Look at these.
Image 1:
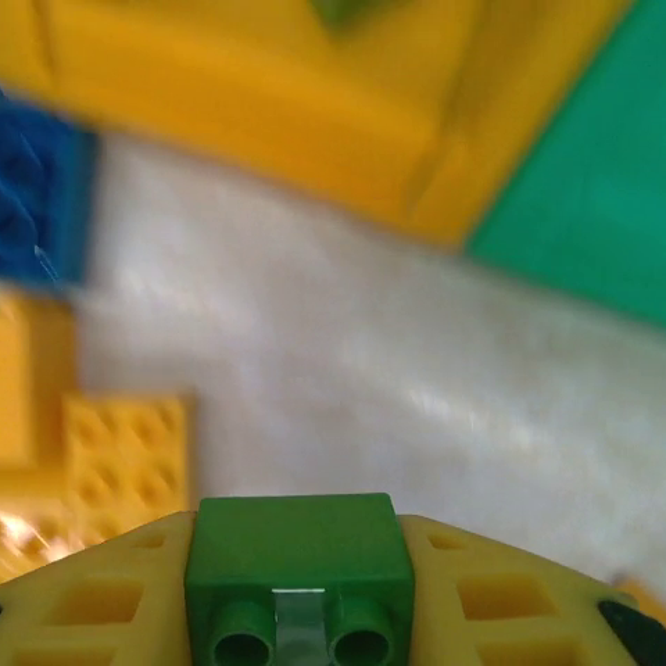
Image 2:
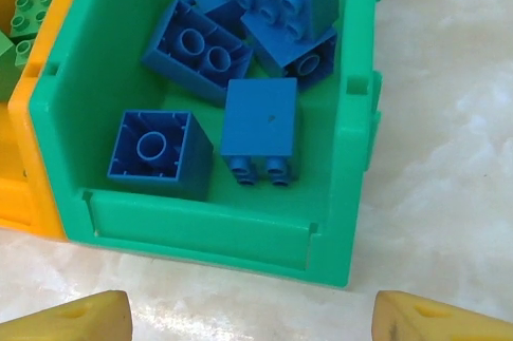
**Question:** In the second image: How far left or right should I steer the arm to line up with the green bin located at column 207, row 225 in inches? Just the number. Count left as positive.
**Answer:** +0.6

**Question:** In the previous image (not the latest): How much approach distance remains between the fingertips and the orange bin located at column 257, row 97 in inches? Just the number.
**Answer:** 2.4

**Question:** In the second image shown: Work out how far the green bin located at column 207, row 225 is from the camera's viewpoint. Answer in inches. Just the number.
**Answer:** 6.2

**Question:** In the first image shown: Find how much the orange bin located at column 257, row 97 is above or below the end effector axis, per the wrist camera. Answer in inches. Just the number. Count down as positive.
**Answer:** -2.7

